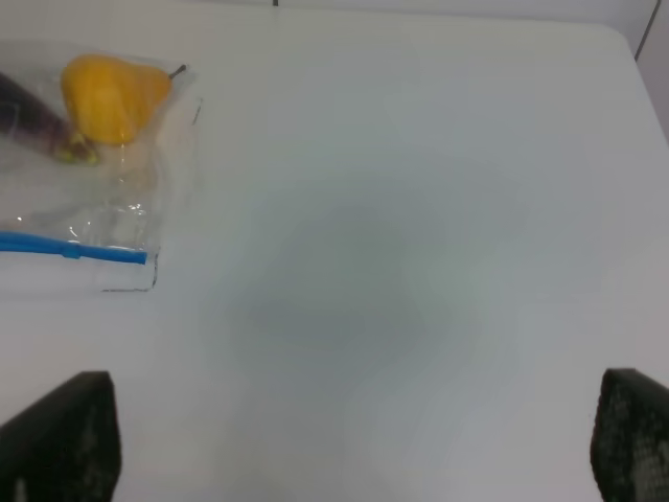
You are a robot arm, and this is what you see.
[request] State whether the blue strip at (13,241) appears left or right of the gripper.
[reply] I'm going with left.
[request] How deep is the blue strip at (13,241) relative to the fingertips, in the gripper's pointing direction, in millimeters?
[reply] Approximately 313 mm.
